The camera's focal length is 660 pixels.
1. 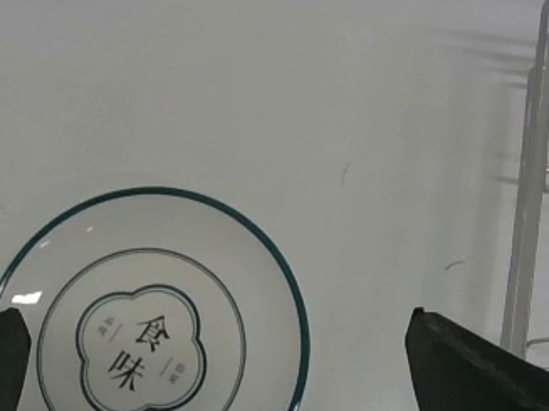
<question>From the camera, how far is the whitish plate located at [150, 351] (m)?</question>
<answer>0.363 meters.</answer>
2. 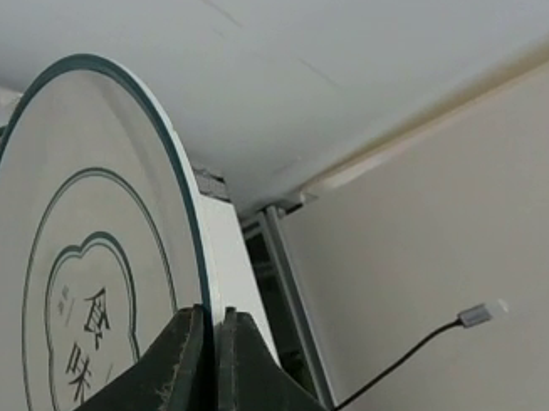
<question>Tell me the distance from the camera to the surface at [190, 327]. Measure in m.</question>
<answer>0.130 meters.</answer>
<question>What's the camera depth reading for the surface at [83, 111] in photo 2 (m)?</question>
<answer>0.198 meters.</answer>
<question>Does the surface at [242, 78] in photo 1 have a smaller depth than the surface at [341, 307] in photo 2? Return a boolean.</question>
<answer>True</answer>
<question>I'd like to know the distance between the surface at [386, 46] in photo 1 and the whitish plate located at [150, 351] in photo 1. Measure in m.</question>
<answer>0.243 meters.</answer>
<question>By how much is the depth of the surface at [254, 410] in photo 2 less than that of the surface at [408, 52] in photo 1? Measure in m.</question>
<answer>0.344 meters.</answer>
